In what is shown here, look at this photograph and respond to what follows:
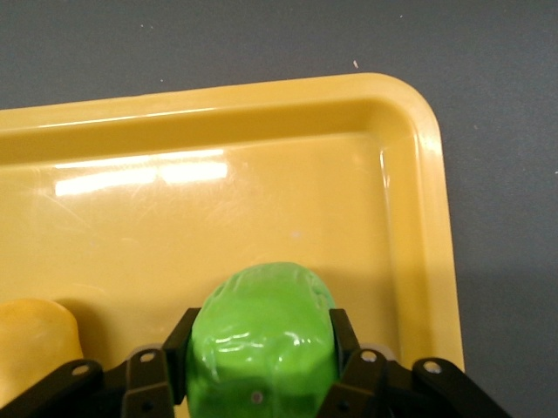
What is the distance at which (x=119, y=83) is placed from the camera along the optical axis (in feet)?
0.694

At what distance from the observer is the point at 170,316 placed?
0.200 m

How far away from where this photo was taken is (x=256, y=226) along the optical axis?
0.201 meters

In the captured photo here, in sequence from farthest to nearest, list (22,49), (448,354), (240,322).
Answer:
(22,49) → (448,354) → (240,322)

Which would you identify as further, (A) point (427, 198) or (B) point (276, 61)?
(B) point (276, 61)

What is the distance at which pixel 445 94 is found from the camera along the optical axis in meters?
0.202

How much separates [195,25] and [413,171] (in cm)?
16.1

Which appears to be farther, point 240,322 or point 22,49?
point 22,49

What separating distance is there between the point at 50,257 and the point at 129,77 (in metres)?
0.122

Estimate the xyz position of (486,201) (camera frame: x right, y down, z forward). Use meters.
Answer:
(0.121, -0.005, 0.198)

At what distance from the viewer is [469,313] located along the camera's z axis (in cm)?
19.4

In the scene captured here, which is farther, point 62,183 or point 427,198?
point 62,183

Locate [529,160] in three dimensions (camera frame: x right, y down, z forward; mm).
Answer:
(147, -29, 198)

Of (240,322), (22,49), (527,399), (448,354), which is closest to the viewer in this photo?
(240,322)

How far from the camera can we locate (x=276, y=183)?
0.661 ft

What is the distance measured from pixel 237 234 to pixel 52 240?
0.114 m

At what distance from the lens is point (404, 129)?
0.180 metres

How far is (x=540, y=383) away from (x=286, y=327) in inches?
6.78

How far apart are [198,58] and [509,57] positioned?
0.190m

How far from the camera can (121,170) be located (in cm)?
20.6

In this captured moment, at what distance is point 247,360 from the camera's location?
11.6cm

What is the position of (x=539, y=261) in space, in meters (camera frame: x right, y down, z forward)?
(0.150, 0.030, 0.195)

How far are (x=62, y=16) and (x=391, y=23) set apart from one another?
0.209 m
